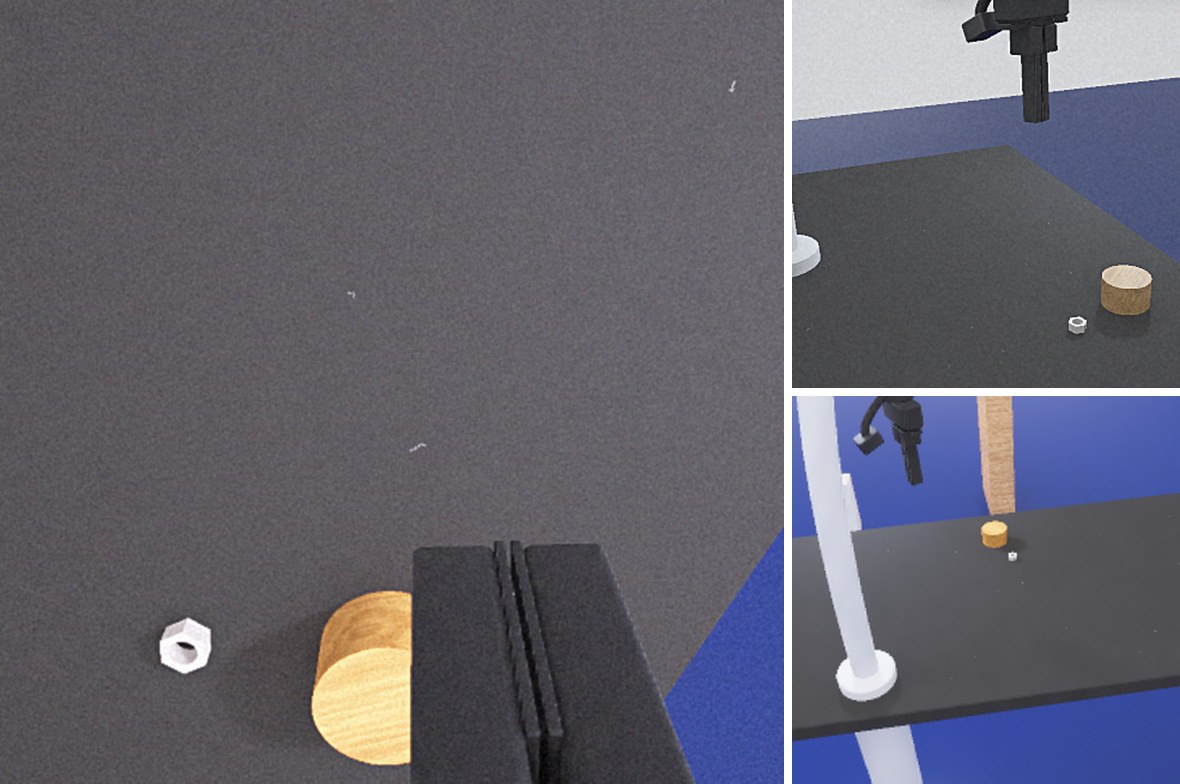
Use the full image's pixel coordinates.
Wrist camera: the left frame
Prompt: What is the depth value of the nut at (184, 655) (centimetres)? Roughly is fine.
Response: About 33 centimetres.

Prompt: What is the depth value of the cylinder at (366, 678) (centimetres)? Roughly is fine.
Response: About 29 centimetres.

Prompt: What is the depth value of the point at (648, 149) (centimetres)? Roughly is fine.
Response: About 25 centimetres.

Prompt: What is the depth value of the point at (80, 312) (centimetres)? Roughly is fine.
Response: About 28 centimetres.

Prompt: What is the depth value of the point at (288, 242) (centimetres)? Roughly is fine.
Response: About 27 centimetres.

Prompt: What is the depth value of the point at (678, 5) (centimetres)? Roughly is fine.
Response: About 24 centimetres.

